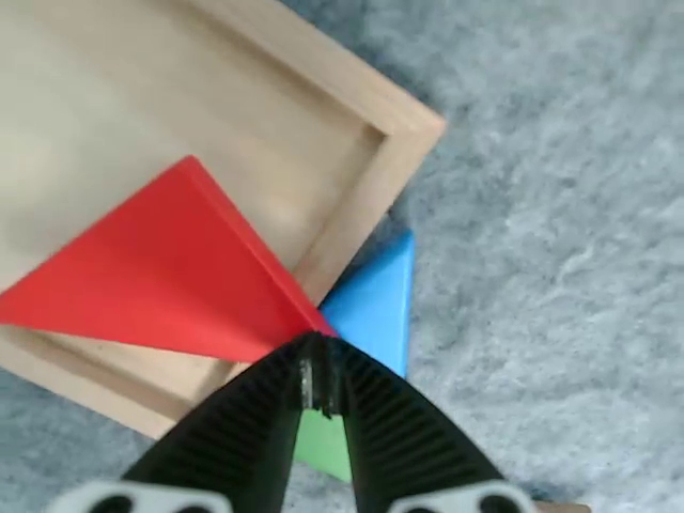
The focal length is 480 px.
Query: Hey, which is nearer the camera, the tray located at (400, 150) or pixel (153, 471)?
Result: pixel (153, 471)
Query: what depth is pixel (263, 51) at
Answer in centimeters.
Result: ~10.3 cm
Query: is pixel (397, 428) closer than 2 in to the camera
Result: no
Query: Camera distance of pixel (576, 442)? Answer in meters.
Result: ~0.152 m
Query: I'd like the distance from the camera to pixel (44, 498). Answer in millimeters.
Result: ~165 mm
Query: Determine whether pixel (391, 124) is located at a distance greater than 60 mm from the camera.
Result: yes
